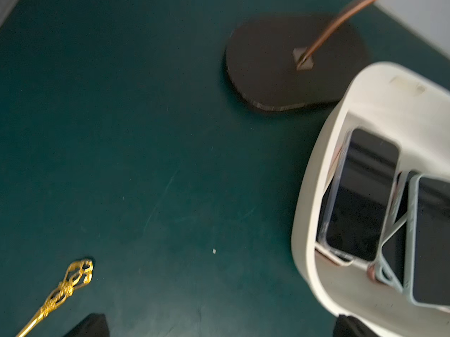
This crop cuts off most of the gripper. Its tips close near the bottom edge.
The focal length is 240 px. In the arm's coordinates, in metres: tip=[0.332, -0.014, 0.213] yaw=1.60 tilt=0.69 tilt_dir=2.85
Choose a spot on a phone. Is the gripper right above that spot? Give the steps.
Phone: at (435, 195)
Spot straight below the gripper: (181, 272)
Gap right in the picture ≈ 0.332 m
Gap up in the picture ≈ 0.088 m
Picture right, in the arm's axes = (cos(yaw), sin(yaw)) = (cos(1.60), sin(1.60)) = (-0.029, 1.000)
Picture up, in the arm's axes = (-sin(yaw), cos(yaw)) = (-1.000, -0.029)
Move = gap right × picture right + gap up × picture up = 0.332 × (-0.029, 1.000) + 0.088 × (-1.000, -0.029) = (-0.098, 0.329) m
Target = tip + move = (0.332, -0.014) + (-0.098, 0.329) = (0.234, 0.315) m
Length of the move = √((-0.098)² + 0.329²) = 0.343 m
Lined up (within 0.02 m)? 0.343 ≥ 0.02, so no
